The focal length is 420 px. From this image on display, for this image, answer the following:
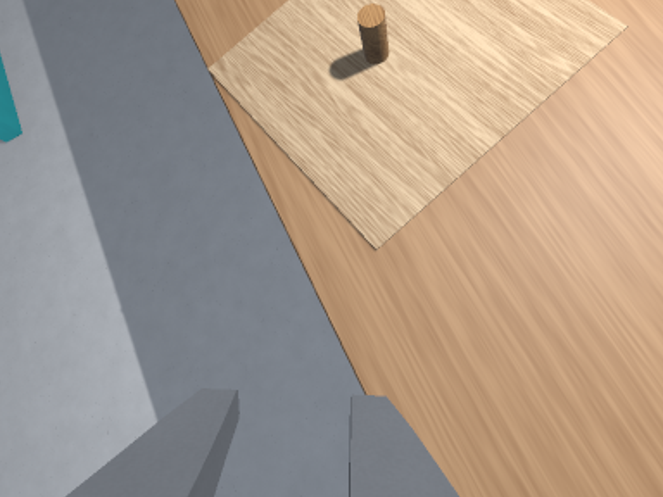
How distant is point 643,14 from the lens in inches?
14.85

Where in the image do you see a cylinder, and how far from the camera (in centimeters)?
(373,33), 37.9 centimeters

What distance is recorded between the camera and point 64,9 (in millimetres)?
1632

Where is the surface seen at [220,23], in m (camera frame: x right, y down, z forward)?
(-0.125, -0.256, 0.477)

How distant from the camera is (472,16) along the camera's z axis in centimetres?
41.1

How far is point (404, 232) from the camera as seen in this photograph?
374mm

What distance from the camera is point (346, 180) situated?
1.299 ft

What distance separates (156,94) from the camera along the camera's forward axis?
1441 millimetres

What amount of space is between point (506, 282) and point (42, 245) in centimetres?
149.7

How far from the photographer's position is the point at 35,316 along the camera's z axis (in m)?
1.323

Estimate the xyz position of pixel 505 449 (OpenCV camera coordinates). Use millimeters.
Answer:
(134, 154, 317)

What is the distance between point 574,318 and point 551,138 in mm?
159

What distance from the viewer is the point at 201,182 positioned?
131.9 centimetres
